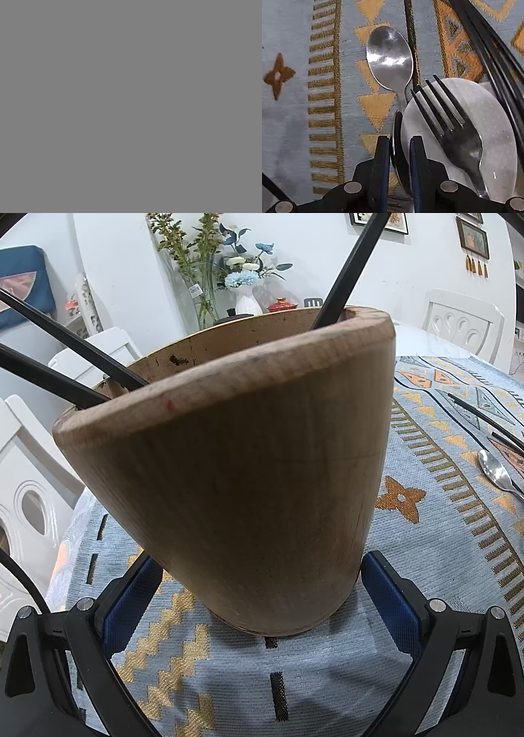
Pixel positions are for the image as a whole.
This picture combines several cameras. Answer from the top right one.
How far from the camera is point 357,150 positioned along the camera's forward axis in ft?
0.508

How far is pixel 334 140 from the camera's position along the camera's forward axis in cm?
16.1

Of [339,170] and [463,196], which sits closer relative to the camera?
[463,196]

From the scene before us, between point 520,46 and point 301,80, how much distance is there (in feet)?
0.564

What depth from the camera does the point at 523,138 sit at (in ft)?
0.371

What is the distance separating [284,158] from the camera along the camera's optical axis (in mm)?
174

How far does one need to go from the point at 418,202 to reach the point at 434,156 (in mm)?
56

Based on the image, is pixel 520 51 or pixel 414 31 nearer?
pixel 520 51

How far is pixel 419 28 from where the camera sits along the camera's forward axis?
0.500 feet

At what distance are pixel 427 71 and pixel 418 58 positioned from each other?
1.1 cm

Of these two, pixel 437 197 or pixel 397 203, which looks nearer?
pixel 437 197

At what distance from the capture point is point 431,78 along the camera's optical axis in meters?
0.146

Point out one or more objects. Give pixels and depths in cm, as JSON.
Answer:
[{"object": "fork", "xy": [443, 123], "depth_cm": 12.9}, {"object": "white ceramic spoon", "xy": [487, 141], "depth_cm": 11.8}, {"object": "blue patterned cloth", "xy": [321, 11], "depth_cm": 18.2}, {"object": "metal spoon", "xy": [396, 138], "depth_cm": 13.6}]

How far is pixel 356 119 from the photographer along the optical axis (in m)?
0.158

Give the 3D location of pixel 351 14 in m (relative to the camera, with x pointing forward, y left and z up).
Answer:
(0.170, 0.034, 0.076)

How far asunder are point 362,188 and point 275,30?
194 mm

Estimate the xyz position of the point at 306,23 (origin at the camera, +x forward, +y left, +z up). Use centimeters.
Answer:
(18.5, 8.0, 7.5)

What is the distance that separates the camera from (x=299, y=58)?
0.596 feet
